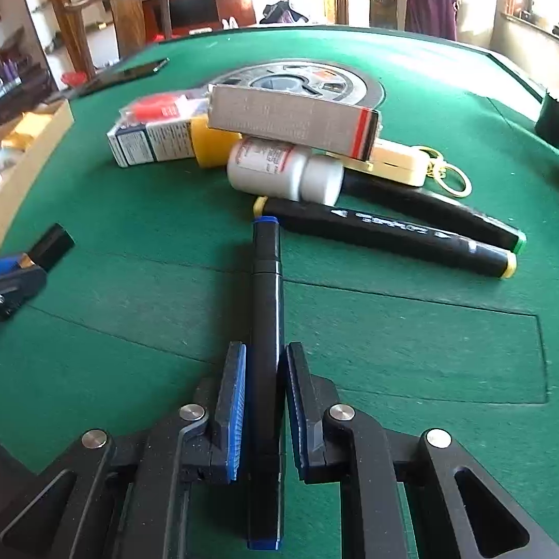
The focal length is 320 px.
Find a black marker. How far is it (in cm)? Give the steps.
Location: (363, 228)
Opposite edges: (382, 249), (389, 217)
Apparent span = sqrt((389 - 382)**2 + (249 - 217)**2) = 33 px
True span ~ 1.6 cm
Distance from the camera = focal length * true span / apparent span = 320 * 1.6 / 33 = 15.5 cm
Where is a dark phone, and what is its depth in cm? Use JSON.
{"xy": [110, 79], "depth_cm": 44.0}
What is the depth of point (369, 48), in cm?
40.3
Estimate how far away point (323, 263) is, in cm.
15.7
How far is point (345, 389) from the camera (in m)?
0.120
